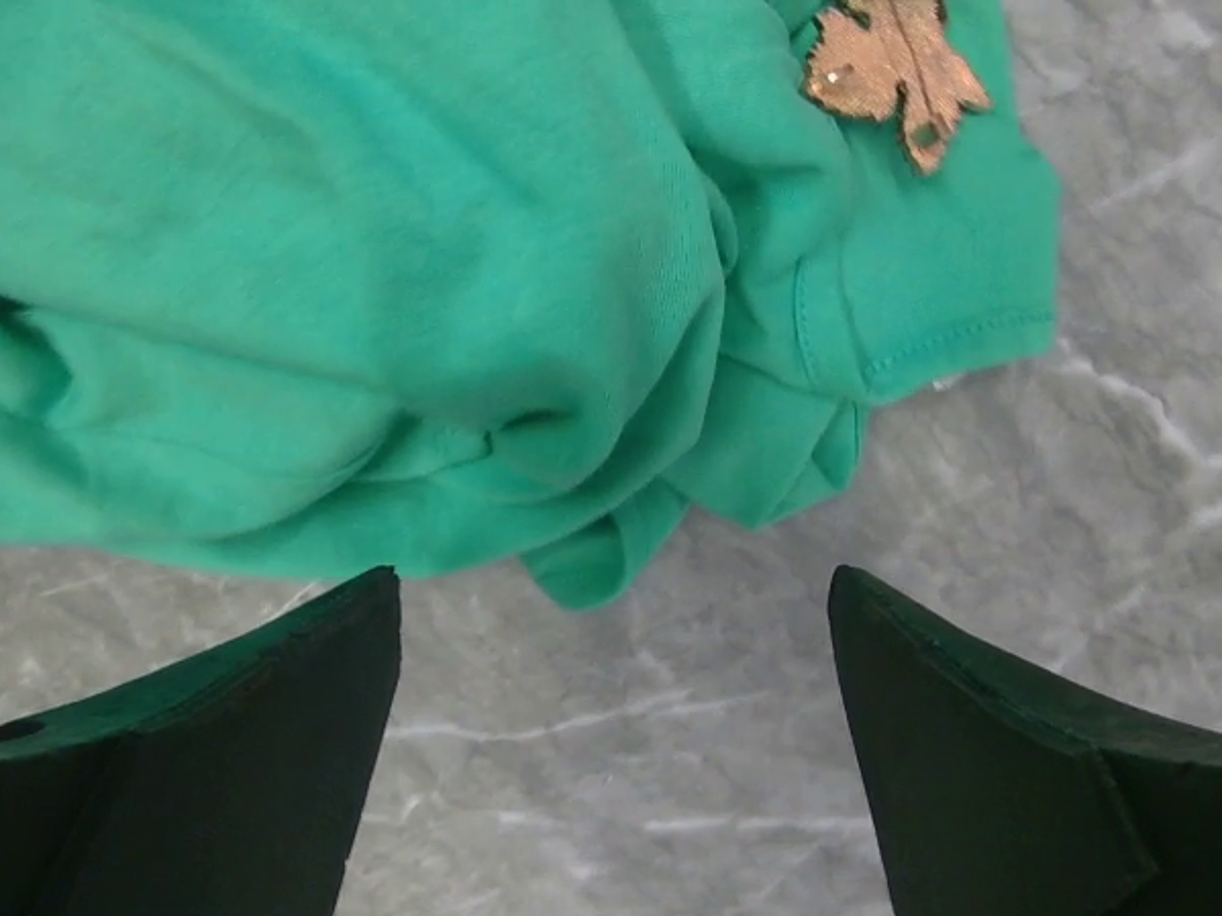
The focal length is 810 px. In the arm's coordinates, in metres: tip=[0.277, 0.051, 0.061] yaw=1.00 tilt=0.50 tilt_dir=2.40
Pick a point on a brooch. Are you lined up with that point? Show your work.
Brooch: at (892, 72)
Where the gripper would land: (607, 519)
Error right in the picture ≈ 0.053 m
Error up in the picture ≈ 0.088 m
Picture right, in the arm's axes = (cos(yaw), sin(yaw)) = (cos(1.00), sin(1.00)) = (0.540, 0.841)
Picture up, in the arm's axes = (-sin(yaw), cos(yaw)) = (-0.841, 0.540)
Move = error right * picture right + error up * picture up = 0.053 * (0.540, 0.841) + 0.088 * (-0.841, 0.540) = (-0.045, 0.092) m
Target = tip + move = (0.277, 0.051) + (-0.045, 0.092) = (0.232, 0.143) m
Length of the move = sqrt((-0.045)^2 + 0.092^2) = 0.102 m
Lined up (within 0.02 m)? 0.102 >= 0.02, so no
